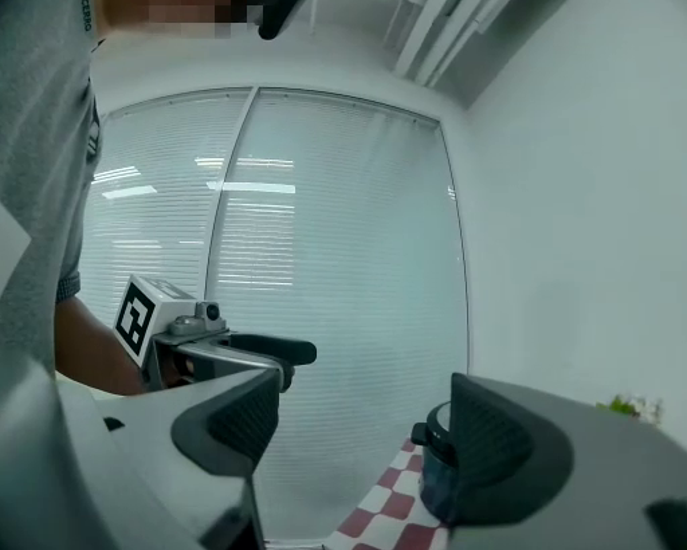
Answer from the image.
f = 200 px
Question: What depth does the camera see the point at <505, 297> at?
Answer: 32.9 inches.

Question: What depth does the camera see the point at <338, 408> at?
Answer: 26.3 inches.

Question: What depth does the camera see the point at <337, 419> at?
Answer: 26.0 inches.

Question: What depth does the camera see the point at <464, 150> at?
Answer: 38.1 inches.

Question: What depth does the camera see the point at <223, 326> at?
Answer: 8.4 inches.

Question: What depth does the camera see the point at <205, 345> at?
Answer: 5.8 inches.

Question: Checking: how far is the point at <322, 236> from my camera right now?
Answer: I'd estimate 30.2 inches.

